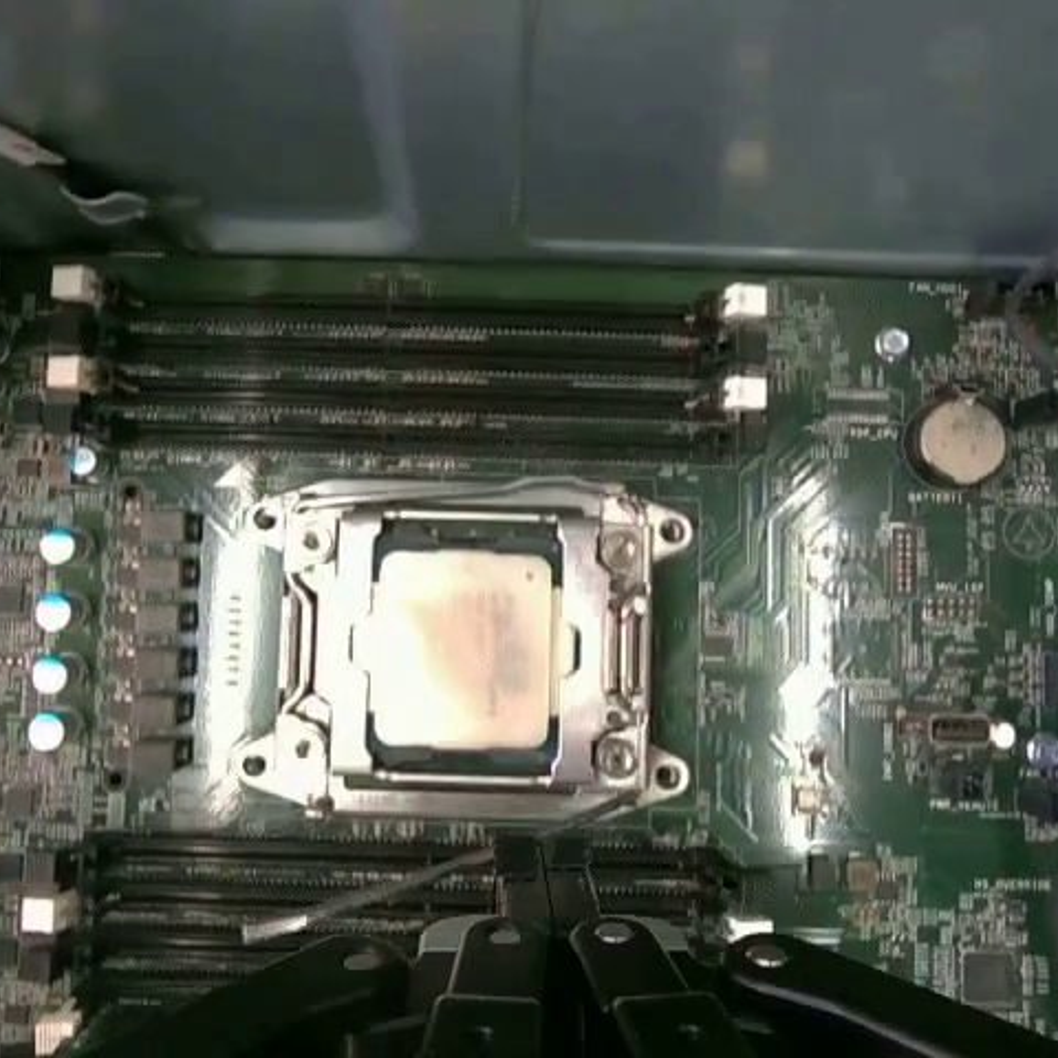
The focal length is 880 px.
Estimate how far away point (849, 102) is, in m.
0.142
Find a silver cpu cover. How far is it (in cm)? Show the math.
Position in the image: (466, 618)
Endpoints: (282, 646), (650, 650)
Size in the image = √((650 − 282)² + (650 − 646)²) = 368 px
Real size ≈ 8.2 cm
Distance = focal length × real size ÷ size in the image = 880 × 8.2 ÷ 368 = 19.6 cm
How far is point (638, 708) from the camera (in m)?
0.194
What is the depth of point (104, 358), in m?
0.192
